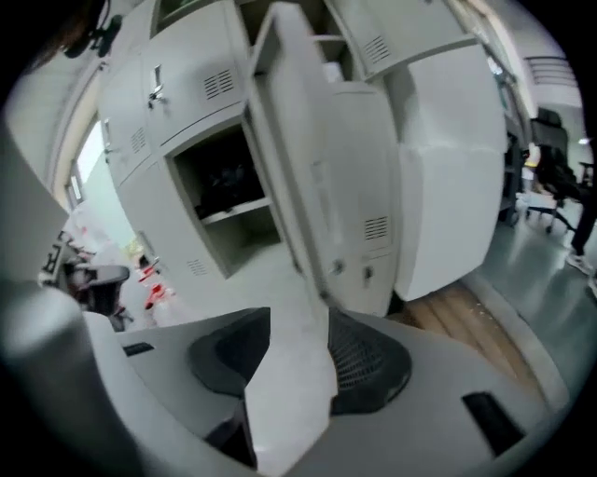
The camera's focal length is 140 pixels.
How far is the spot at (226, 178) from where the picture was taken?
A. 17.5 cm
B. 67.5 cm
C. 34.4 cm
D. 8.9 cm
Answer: C
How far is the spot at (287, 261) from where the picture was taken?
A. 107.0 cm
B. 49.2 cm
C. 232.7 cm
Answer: B
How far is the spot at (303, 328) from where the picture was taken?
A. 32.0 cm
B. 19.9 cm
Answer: A
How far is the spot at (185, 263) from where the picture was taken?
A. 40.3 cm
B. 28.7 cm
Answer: A
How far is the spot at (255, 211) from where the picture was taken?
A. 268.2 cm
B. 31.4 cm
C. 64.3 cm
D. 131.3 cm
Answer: C
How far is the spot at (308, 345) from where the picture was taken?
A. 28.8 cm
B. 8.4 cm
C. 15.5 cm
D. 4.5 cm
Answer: A
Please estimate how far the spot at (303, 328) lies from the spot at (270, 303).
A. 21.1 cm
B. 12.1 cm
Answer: B
